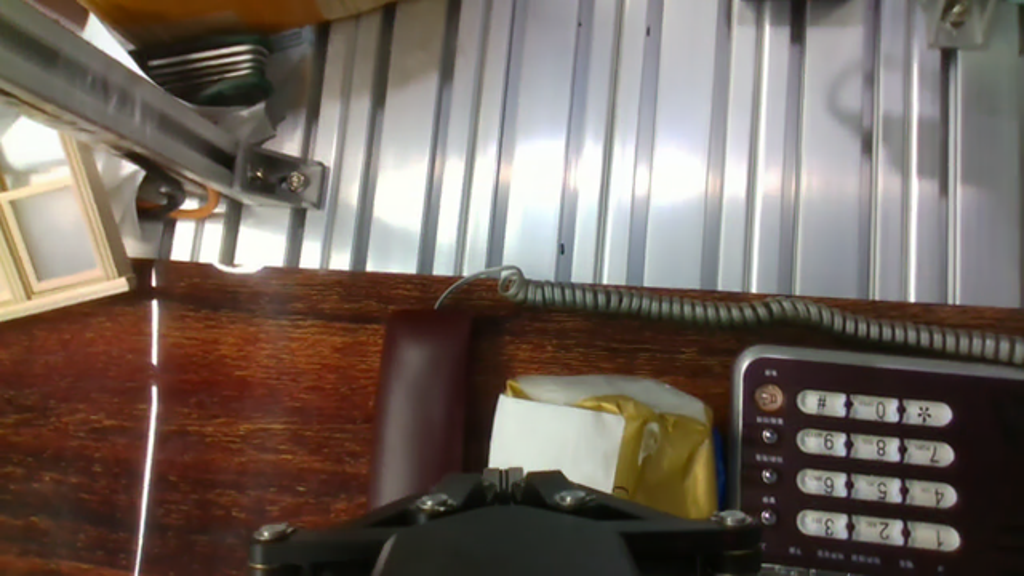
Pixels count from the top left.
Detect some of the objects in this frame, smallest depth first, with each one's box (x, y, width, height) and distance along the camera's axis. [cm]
yellow packet: [506, 376, 212, 142]; 30.1 cm
coiled grey cord: [437, 266, 587, 100]; 38.8 cm
wooden frame: [0, 134, 134, 188]; 41.0 cm

